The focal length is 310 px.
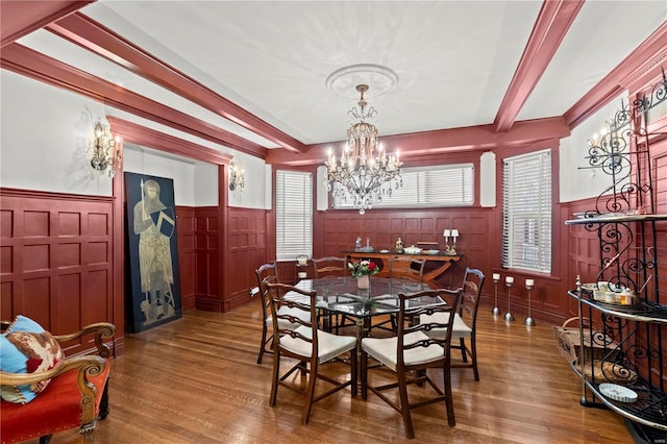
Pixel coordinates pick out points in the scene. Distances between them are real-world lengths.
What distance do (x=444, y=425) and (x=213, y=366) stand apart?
2.18 m

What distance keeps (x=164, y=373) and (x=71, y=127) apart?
248cm

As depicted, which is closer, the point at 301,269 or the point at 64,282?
the point at 64,282

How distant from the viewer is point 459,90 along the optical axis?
11.0 feet

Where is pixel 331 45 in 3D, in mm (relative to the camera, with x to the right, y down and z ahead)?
(-12, -1401, 2484)

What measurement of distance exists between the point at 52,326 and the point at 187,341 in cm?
131

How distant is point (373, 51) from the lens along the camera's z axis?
2.58 m

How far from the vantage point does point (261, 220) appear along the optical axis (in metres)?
5.85

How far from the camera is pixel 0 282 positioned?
8.17 feet

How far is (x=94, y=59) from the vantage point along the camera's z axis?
2.67m

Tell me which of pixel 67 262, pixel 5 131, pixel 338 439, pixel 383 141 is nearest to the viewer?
pixel 338 439

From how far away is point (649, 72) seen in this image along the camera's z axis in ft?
8.43

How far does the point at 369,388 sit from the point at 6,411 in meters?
2.12

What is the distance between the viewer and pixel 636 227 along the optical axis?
2723 mm

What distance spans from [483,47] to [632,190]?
5.80ft

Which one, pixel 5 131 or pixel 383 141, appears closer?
pixel 5 131

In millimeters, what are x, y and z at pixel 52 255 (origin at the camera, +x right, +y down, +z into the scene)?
(-2535, 306, 2828)

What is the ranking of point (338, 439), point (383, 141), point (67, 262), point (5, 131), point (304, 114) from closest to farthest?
point (338, 439), point (5, 131), point (67, 262), point (304, 114), point (383, 141)

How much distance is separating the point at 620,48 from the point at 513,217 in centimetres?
277

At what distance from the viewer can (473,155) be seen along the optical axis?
17.3 feet

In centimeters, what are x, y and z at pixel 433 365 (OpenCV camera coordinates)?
(71, 103, 225)

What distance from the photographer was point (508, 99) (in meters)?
3.47

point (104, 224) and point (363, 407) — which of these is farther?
point (104, 224)
